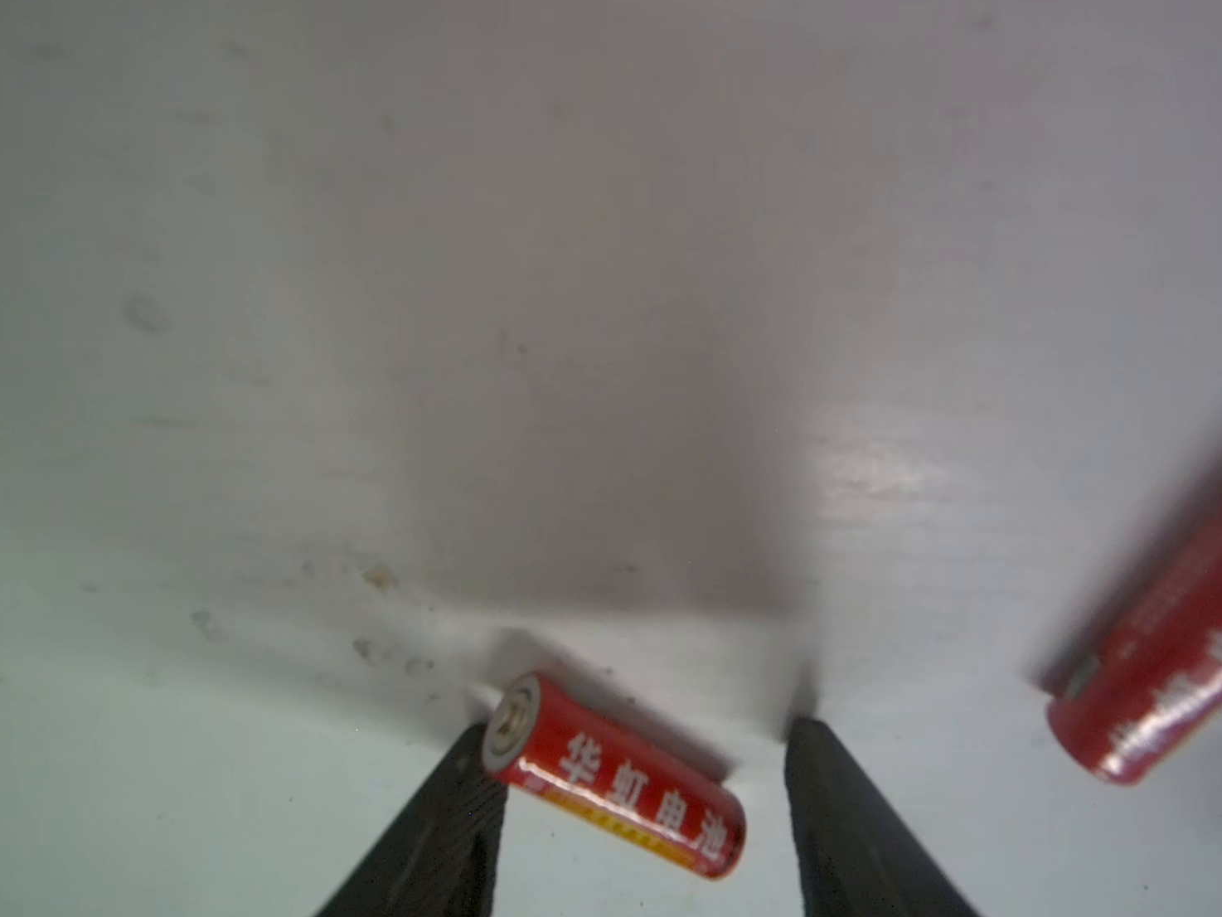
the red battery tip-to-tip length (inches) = 1.9
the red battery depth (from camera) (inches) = 3.3
